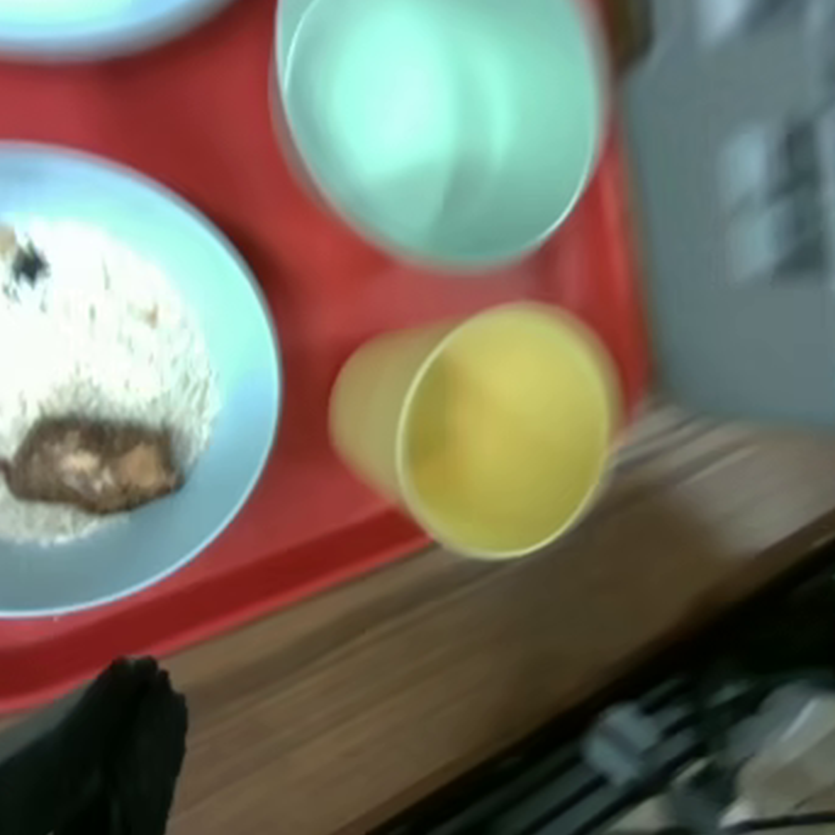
**Question:** If you stood in front of the camera, facing it, which way, left or right, would you turn your head to look straight at the brown chunk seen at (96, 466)?
**Answer:** Right.

**Question:** Because of the brown chunk, which side of the frame is the risky lane, left or right?
**Answer:** Left.

